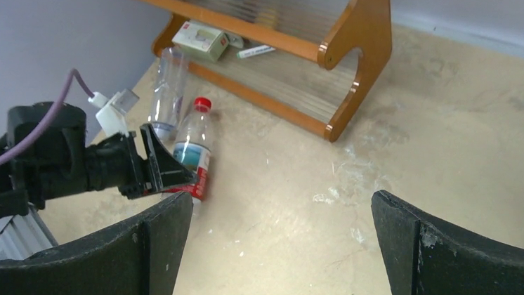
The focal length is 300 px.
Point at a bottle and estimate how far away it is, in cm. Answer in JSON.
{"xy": [172, 71], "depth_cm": 60.1}
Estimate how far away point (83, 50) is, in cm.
61.7
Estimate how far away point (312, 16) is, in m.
0.43
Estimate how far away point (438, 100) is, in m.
0.46
